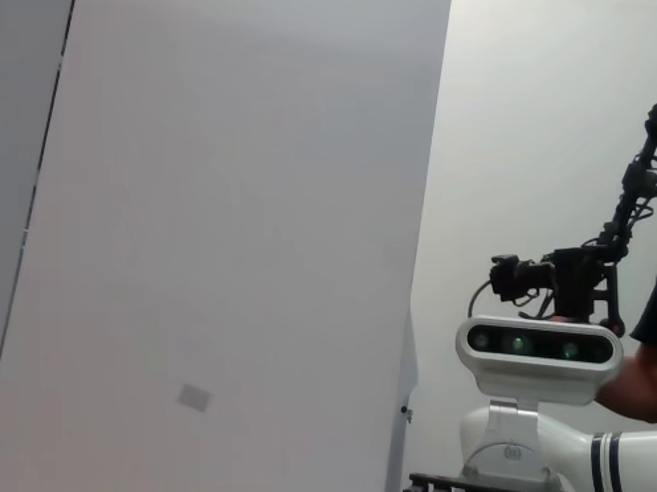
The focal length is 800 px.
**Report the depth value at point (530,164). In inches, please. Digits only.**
94.9

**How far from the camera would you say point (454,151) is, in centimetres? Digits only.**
242.8

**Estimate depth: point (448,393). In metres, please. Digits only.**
2.310

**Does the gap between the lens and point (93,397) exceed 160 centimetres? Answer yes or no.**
no

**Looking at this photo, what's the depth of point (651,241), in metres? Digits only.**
2.372

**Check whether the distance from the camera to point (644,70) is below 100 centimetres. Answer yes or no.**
no

